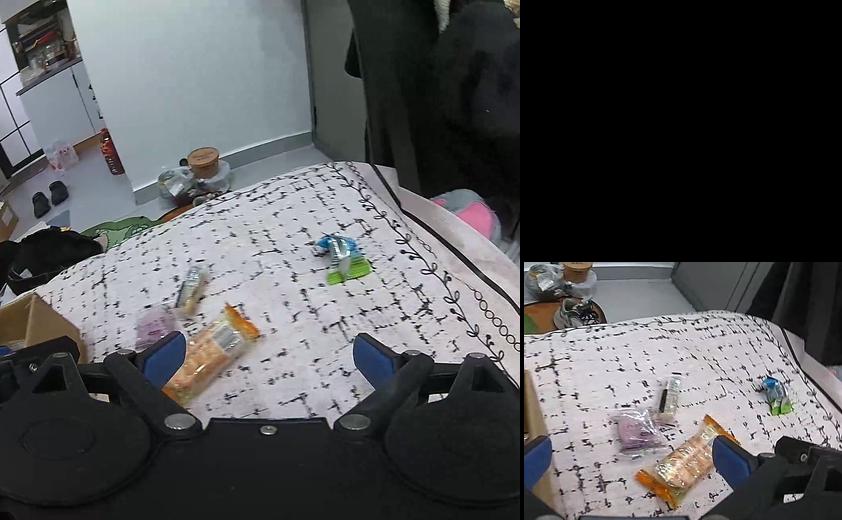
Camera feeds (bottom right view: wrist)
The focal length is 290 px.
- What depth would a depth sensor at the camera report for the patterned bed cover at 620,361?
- 35.3 centimetres.
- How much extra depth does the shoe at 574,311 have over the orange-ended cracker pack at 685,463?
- 63.9 centimetres.
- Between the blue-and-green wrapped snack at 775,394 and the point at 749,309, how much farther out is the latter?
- 37.0 centimetres.
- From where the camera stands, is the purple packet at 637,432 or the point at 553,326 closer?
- The purple packet at 637,432.
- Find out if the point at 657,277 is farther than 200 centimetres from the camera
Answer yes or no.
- No.
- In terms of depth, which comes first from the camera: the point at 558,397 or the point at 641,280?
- The point at 558,397.
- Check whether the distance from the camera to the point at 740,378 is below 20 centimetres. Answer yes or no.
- No.
